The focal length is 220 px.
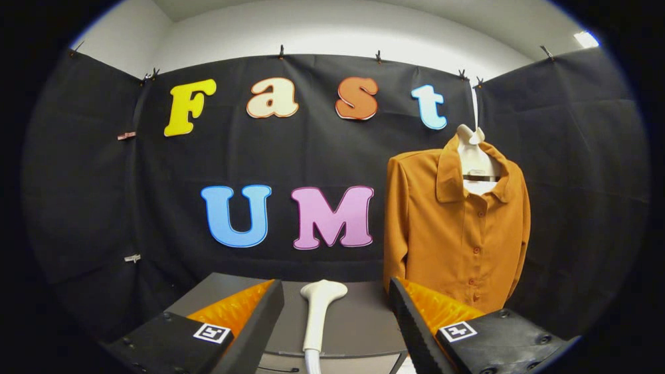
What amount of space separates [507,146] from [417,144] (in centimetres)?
53.6

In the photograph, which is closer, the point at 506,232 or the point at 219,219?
the point at 506,232

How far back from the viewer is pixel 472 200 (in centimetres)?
41.7

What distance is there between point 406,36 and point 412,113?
70.7 centimetres

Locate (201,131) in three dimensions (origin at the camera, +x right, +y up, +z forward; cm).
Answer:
(-61.6, 30.3, 86.1)

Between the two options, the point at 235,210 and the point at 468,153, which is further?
the point at 235,210

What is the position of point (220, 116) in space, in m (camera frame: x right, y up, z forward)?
(-0.525, 0.378, 0.872)

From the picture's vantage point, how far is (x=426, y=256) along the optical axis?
1.365ft

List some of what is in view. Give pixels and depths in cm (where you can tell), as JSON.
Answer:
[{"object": "white hanger", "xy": [475, 158]}, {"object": "white plastic garment steamer", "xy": [319, 314], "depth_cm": 38.9}, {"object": "mustard-orange long-sleeved button-up shirt", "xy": [456, 227], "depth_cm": 41.9}, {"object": "flat grey table", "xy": [360, 325], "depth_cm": 38.5}]

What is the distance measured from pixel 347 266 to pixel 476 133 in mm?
838

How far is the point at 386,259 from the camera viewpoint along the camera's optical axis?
0.45m

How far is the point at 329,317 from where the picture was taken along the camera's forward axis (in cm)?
42.0

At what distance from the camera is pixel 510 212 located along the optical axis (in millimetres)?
422

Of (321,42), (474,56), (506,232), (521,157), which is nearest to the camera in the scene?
(506,232)

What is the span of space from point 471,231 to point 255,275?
0.93m

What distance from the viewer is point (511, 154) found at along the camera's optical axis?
84.3 centimetres

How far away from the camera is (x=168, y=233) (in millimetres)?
844

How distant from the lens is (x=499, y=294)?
40.5cm
